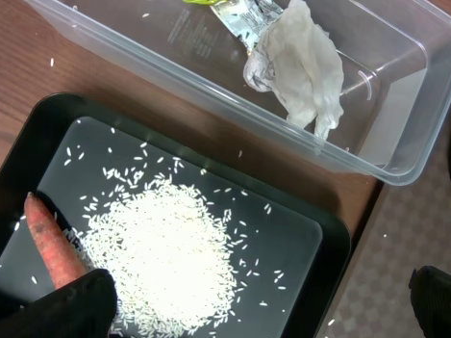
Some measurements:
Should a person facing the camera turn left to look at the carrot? no
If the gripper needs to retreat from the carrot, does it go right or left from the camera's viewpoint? right
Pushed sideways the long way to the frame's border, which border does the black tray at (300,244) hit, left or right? left
